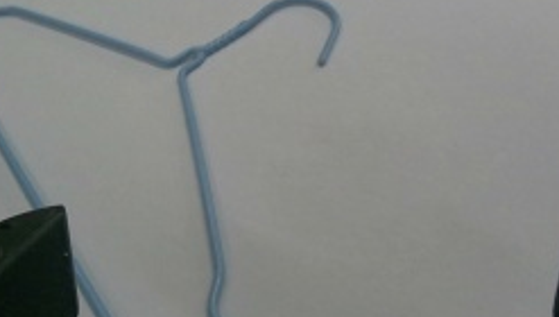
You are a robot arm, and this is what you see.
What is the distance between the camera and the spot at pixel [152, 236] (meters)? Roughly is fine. It's roughly 0.22 meters from the lens.
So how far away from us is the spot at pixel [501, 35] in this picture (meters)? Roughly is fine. Somewhere near 0.29 meters.
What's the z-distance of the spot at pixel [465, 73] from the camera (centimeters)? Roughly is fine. Depth: 27 centimeters.
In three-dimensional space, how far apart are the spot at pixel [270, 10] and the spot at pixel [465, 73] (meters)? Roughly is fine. Approximately 0.12 meters.
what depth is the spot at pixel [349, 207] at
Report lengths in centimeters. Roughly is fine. I'd estimate 23 centimeters.
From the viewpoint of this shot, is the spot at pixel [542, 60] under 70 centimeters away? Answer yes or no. yes
